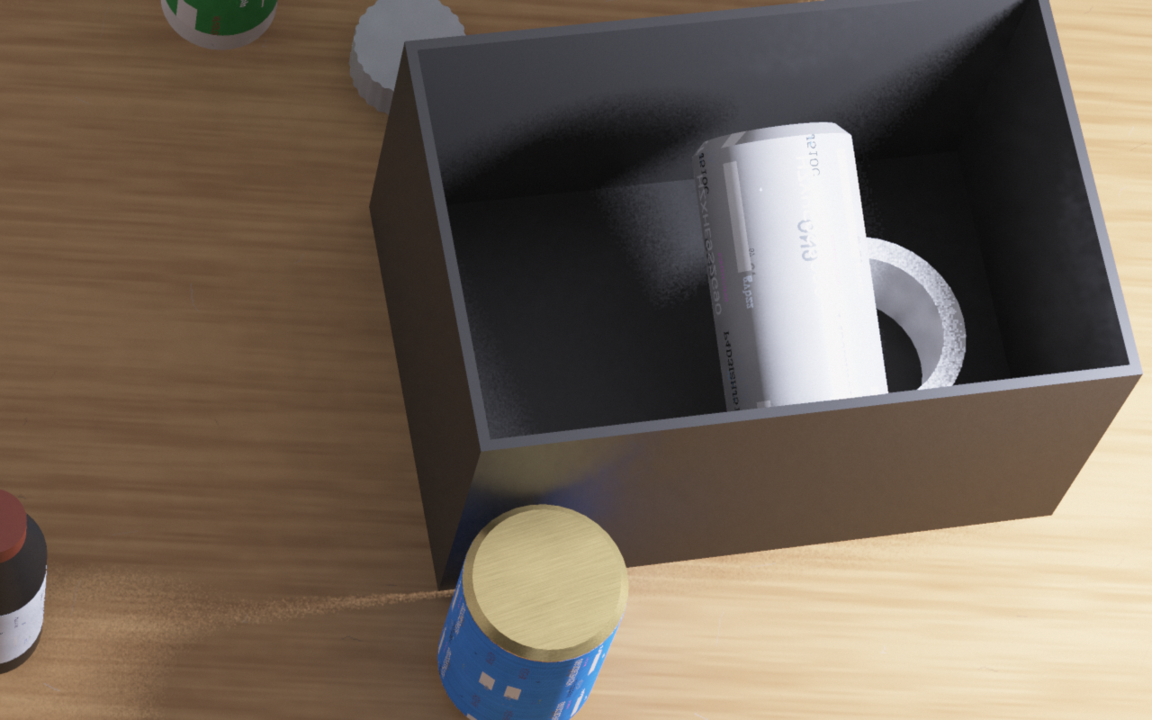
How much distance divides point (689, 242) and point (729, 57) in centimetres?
13.3

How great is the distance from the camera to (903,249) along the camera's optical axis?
6.680ft

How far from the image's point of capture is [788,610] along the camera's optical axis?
79.07 inches

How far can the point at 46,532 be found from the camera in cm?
197.3

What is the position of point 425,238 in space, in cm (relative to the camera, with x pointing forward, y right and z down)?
(191.4, -6.8, -5.4)

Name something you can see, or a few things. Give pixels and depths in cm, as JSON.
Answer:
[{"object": "jar", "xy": [788, 266], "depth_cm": 192.6}]

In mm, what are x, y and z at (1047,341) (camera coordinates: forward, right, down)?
(2008, 221, -9)

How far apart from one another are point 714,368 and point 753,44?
0.566 ft

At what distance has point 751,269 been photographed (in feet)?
6.336

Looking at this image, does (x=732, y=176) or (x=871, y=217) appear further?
(x=871, y=217)

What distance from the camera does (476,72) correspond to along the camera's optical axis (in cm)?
194.0

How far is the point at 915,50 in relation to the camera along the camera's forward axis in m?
2.003

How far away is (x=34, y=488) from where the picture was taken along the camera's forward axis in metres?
1.981

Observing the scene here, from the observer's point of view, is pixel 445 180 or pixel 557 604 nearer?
pixel 557 604

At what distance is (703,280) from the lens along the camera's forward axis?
2069mm

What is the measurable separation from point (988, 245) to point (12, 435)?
48.2cm

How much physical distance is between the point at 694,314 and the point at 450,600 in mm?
192
